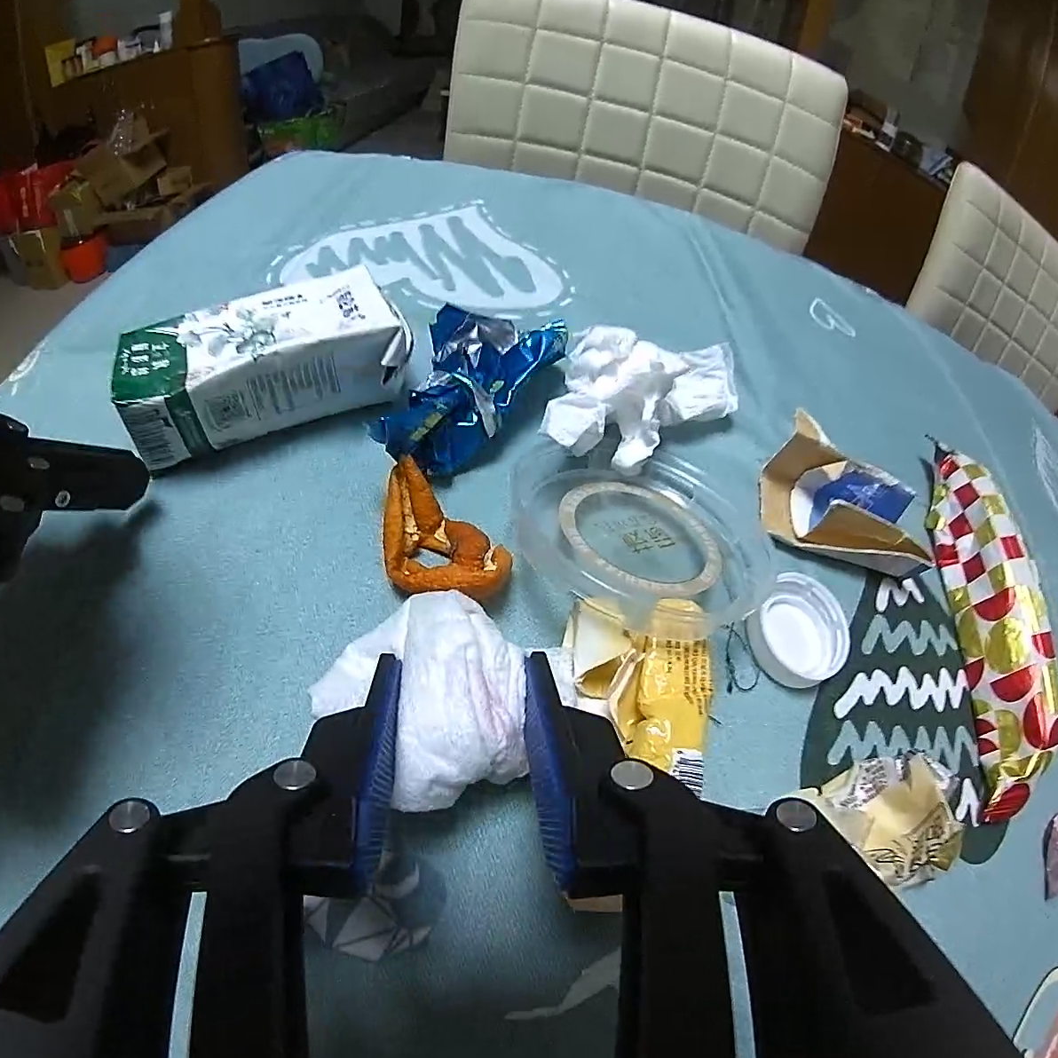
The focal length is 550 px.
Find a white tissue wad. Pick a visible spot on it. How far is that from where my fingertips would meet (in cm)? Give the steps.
Where the fingertips would meet: pixel (465, 695), depth ≈ 12.9 cm
White tissue wad: pixel (463, 681), depth ≈ 11.2 cm
Forward = object depth − fingertip depth = 11.2 − 12.9 = -1.7 cm
Right of the fingertips ≈ 0.0 cm
Down from the fingertips ≈ -0.8 cm
Distance = √(forward² + right² + down²) = √((-1.7)² + 0.0² + (-0.8)²) = 1.9 cm
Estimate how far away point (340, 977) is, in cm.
10.2
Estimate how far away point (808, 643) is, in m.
0.159
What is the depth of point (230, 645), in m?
0.149
